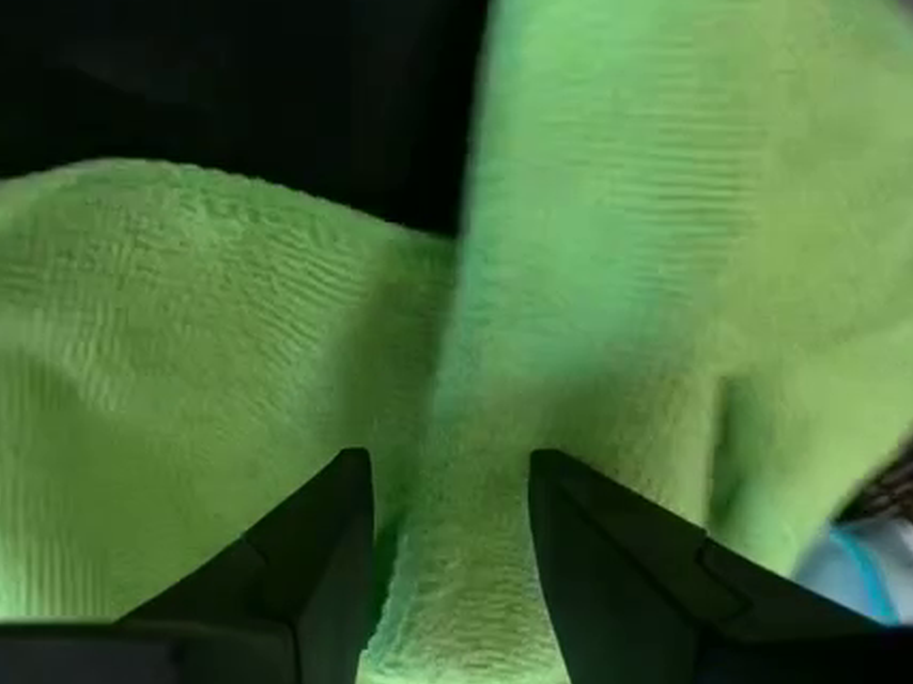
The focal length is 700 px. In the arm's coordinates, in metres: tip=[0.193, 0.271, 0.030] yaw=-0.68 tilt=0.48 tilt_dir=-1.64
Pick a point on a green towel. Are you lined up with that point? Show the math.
Green towel: pixel (39, 385)
Going straight down, the gripper lands at: (454, 477)
Offset right in the image ≈ -0.057 m
Offset up in the image ≈ 0.020 m
Image right, in the arm's axes = (cos(yaw), sin(yaw)) = (cos(-0.68), sin(-0.68)) = (0.778, -0.629)
Image up, in the arm's axes = (-sin(yaw), cos(yaw)) = (0.629, 0.778)
Move = offset right * image right + offset up * image up = -0.057 * (0.778, -0.629) + 0.020 * (0.629, 0.778) = (-0.032, 0.051) m
Target = tip + move = (0.193, 0.271) + (-0.032, 0.051) = (0.161, 0.322) m
Length of the move = sqrt((-0.032)^2 + 0.051^2) = 0.060 m
Lined up (within 0.02 m)? 0.060 >= 0.02, so no
